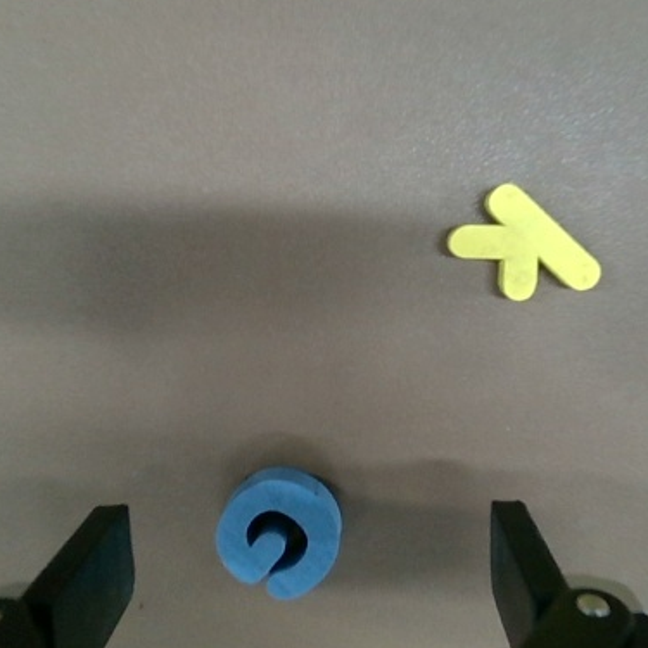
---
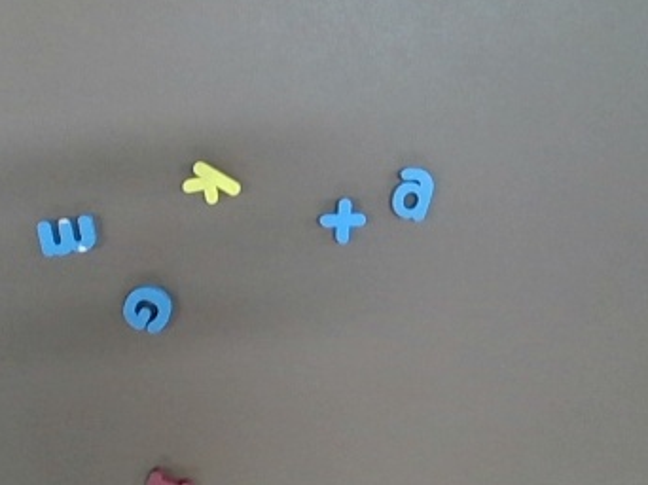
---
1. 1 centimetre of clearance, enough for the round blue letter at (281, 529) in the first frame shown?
no
